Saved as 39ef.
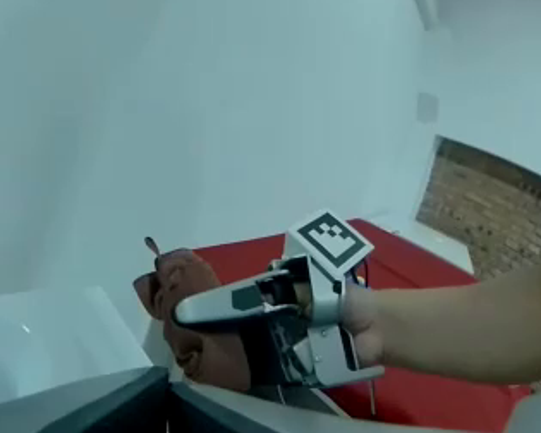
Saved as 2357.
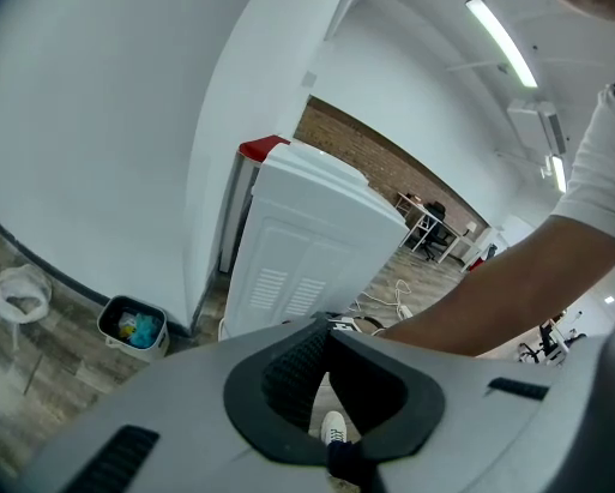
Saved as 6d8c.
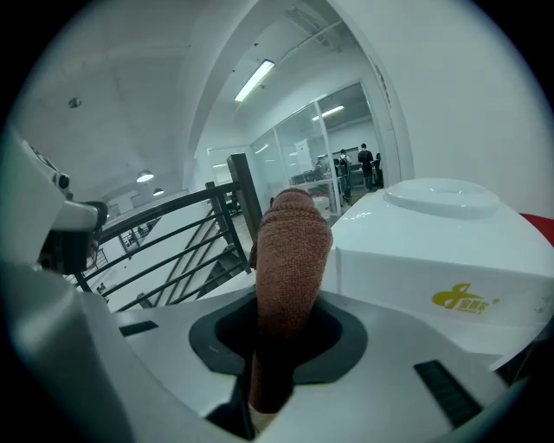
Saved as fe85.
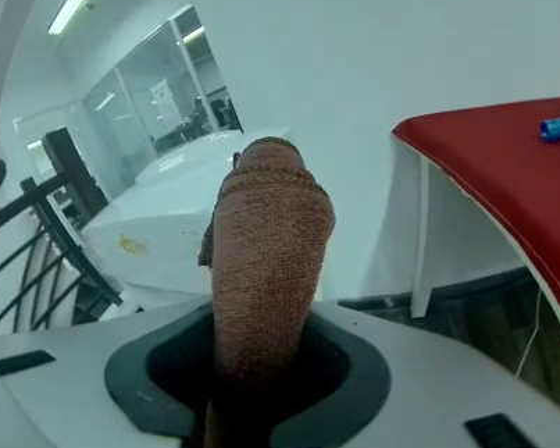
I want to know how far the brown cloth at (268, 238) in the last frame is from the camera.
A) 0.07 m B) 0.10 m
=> A)
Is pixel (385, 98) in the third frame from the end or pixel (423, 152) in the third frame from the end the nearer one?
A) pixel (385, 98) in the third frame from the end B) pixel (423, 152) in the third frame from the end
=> A)
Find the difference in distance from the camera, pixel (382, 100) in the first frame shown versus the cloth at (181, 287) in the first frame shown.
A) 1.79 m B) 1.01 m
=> B)
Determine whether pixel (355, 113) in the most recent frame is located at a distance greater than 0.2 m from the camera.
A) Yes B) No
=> A)
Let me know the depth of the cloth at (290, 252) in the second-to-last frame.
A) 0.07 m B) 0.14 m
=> A)
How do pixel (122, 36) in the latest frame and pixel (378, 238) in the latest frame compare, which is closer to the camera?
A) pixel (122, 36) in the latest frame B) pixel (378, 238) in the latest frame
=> B)
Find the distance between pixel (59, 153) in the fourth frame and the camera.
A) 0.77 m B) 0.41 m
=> A)
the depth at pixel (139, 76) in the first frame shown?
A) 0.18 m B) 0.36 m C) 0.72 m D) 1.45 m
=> B)
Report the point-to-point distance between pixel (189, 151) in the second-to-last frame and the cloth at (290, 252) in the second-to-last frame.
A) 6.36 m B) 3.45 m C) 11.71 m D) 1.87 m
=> B)
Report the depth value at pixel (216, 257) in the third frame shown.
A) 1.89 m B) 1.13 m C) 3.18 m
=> B)
